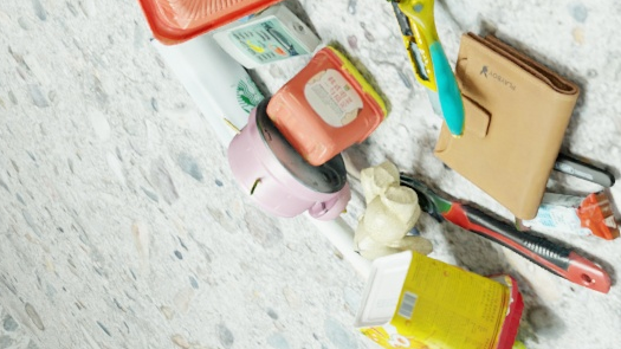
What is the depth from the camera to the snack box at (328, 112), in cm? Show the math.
Opposite edges: (359, 69), (287, 141)
Real span across the view ≈ 9.6 cm
Apparent span = √((359 - 287)² + (141 - 69)²) = 102 px
Focal length ≈ 1090 px
Distance from the camera = focal length · real span / apparent span = 1090 · 9.6 / 102 = 102.6 cm
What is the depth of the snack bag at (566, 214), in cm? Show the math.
Opposite edges: (523, 222), (618, 236)
Real span across the view ≈ 8.0 cm
Apparent span = √((618 - 523)² + (236 - 222)²) = 96 px
Distance from the camera = focal length · real span / apparent span = 1090 · 8.0 / 96 = 90.8 cm
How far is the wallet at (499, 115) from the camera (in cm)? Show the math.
Opposite edges: (528, 55), (477, 187)
Real span across the view ≈ 11.4 cm
Apparent span = √((528 - 477)² + (187 - 55)²) = 142 px
Distance from the camera = focal length · real span / apparent span = 1090 · 11.4 / 142 = 87.5 cm
